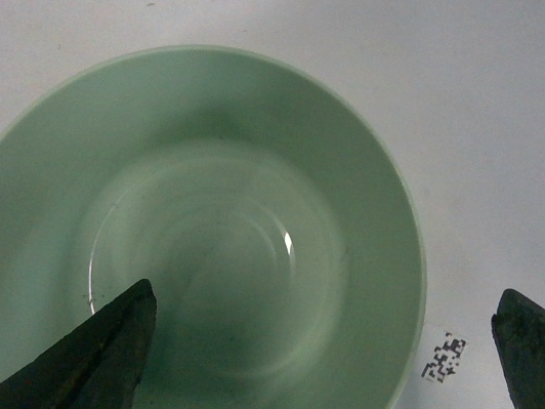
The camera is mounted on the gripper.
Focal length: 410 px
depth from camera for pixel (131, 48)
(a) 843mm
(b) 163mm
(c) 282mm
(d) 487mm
(b) 163mm

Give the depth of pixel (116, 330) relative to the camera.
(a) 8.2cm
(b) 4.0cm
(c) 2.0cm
(a) 8.2cm

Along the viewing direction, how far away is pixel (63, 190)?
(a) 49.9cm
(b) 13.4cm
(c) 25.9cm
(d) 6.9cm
(b) 13.4cm

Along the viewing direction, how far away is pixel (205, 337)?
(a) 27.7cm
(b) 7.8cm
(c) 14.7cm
(c) 14.7cm

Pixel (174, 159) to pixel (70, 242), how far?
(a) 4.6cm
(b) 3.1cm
(a) 4.6cm

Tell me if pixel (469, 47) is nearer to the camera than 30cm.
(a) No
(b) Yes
(b) Yes

